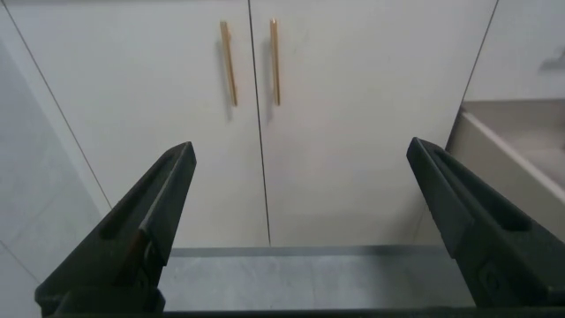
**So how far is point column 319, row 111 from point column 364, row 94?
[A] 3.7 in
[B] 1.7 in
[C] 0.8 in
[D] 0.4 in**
A

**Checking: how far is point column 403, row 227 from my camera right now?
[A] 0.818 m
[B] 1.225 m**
A

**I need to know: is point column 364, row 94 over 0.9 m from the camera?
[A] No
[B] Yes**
A

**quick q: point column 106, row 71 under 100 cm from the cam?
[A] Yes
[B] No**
A

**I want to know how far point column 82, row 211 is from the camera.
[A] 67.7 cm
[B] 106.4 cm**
A

